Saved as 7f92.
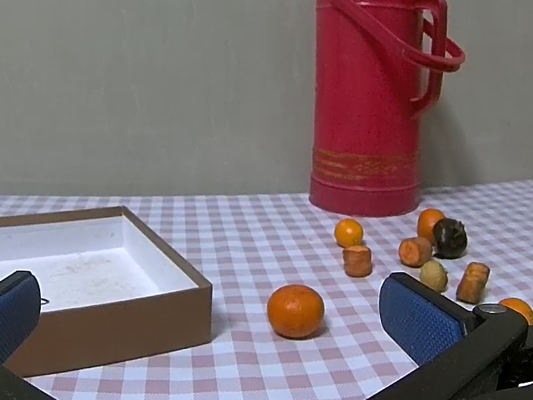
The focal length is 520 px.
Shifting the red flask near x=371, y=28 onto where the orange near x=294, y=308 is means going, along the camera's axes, 12.8cm to the left, 25.4cm down and 22.4cm back.
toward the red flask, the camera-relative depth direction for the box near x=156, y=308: farther
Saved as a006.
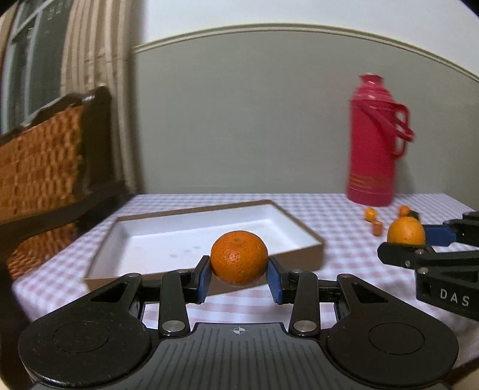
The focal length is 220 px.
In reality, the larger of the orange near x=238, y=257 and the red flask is the red flask.
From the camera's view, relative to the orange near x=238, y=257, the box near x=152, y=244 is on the left.
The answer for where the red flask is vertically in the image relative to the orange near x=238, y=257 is up.
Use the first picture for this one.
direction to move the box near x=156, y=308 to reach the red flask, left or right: right
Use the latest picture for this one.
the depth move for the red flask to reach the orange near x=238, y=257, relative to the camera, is closer
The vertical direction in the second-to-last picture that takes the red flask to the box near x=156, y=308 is down.
